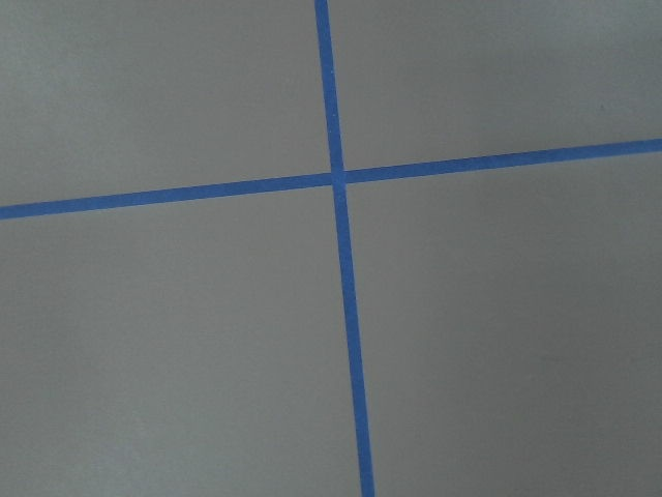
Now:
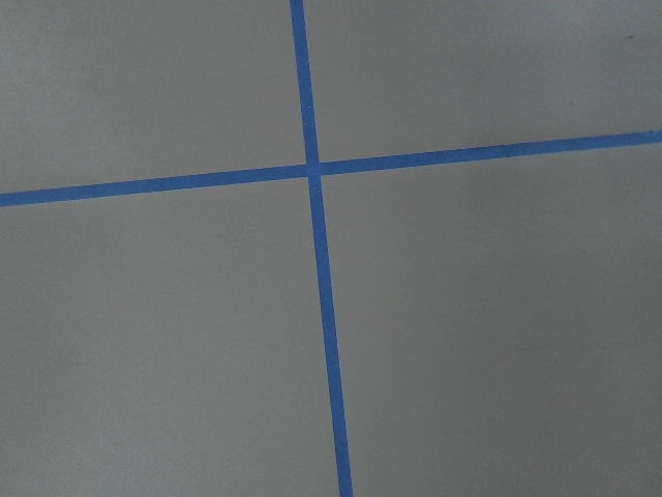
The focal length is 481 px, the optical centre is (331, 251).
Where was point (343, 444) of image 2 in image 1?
[368, 454]
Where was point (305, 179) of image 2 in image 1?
[330, 187]
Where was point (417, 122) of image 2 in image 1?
[442, 129]
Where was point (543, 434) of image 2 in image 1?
[572, 447]
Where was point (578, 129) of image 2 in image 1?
[609, 135]
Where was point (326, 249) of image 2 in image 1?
[350, 257]
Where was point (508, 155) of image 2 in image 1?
[536, 162]
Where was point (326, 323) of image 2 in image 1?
[350, 332]
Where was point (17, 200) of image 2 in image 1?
[46, 209]
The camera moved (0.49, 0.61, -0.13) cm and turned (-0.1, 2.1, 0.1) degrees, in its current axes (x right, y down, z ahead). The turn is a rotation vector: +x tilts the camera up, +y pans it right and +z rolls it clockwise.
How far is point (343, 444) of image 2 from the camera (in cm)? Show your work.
Same point in image 1: (368, 454)
Lens distortion: small
Corrected for the turn = (368, 454) rotated by (0.1, -2.1, -0.1) degrees = (351, 453)
Shift in y = 453 − 444 = 9 px, too small to triangulate
Estimated depth ≈ 36.1 cm
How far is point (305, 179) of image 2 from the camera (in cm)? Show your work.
Same point in image 1: (330, 187)
Lens distortion: small
Corrected for the turn = (330, 187) rotated by (0.1, -2.1, -0.1) degrees = (312, 186)
Shift in x = 312 − 305 = 7 px, too small to triangulate
Estimated depth ≈ 36.5 cm
